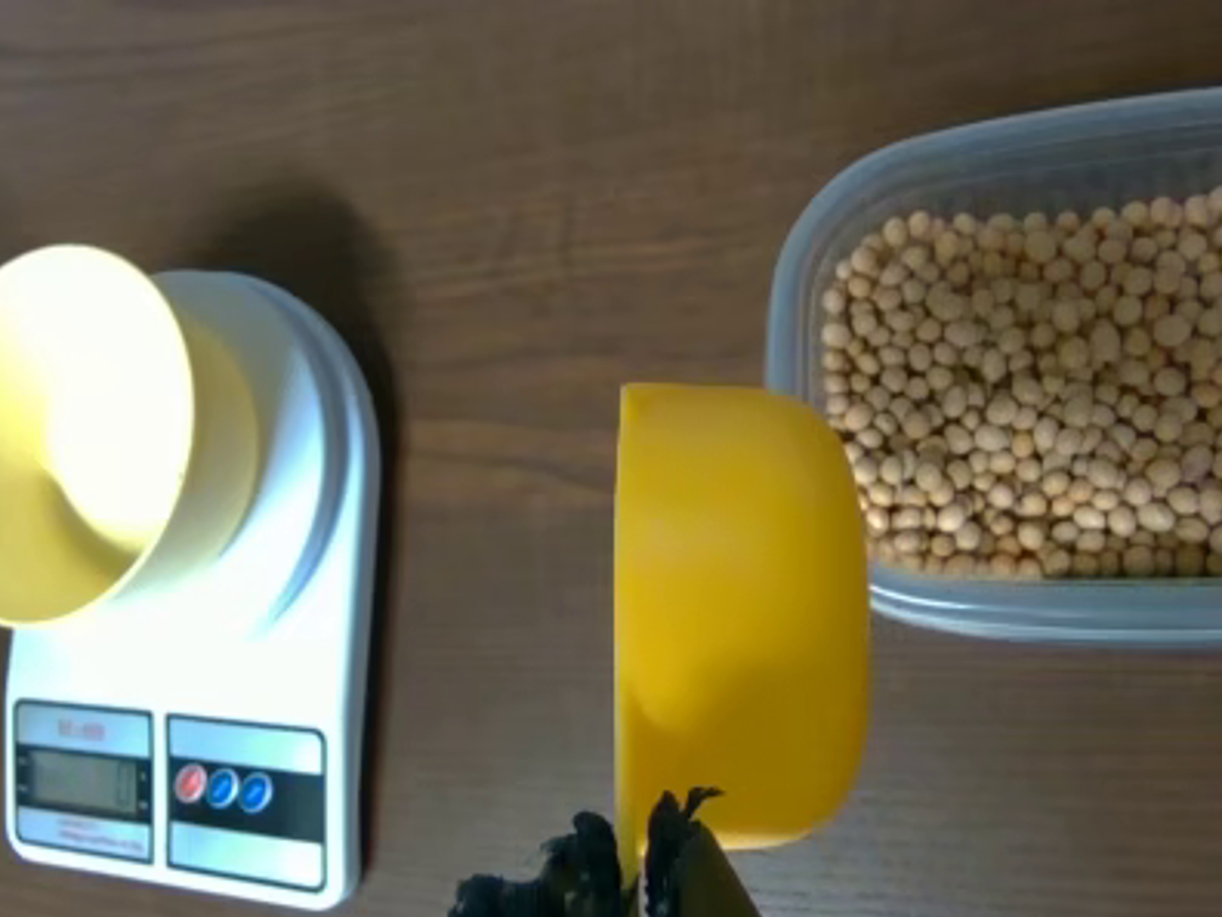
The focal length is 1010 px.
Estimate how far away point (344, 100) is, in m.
0.385
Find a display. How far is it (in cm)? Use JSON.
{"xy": [81, 782], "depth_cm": 36.8}
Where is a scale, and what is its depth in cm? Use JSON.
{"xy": [186, 699], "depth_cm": 35.2}
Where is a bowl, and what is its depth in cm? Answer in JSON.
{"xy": [1174, 143], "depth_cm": 22.9}
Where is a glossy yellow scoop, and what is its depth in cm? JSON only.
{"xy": [742, 551], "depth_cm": 10.9}
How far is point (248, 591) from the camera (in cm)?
33.1
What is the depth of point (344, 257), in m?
0.376
